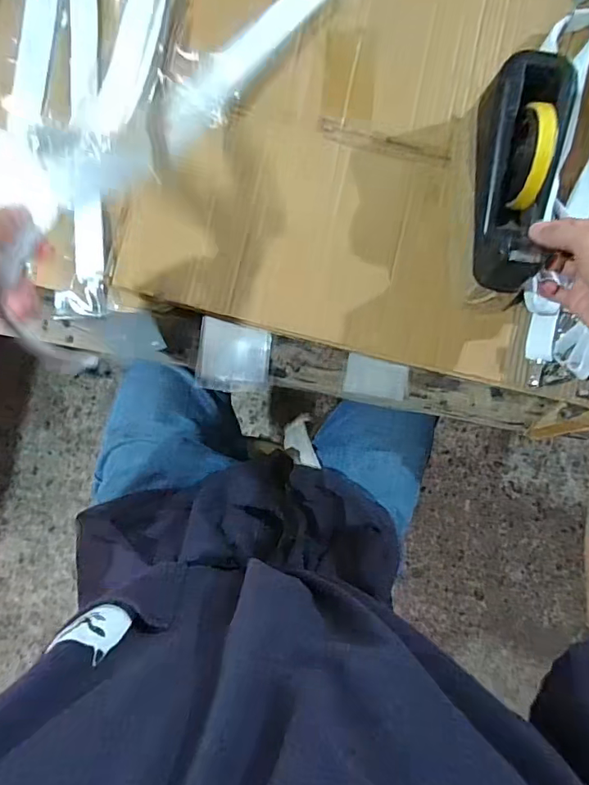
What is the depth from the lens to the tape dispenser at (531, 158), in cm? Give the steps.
Opposite edges: (534, 50), (498, 293)
Physical span across the line of sight ≈ 21.6 cm
Span in the image = sqrt((534 - 498)^2 + (293 - 50)^2) = 246 px
Focal length ≈ 500 px
Distance = focal length * physical span / span in the image = 500 * 21.6 / 246 = 43.9 cm
